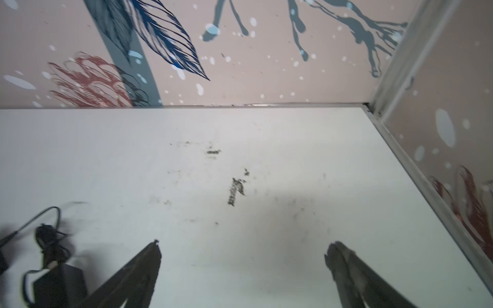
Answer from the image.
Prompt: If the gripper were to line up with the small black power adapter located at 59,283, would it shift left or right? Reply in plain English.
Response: The small black power adapter located at 59,283 is positioned to the gripper's left.

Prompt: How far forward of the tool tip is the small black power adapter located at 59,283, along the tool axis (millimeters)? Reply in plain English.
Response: The approach depth from the fingertips to the small black power adapter located at 59,283 is about 46 millimeters.

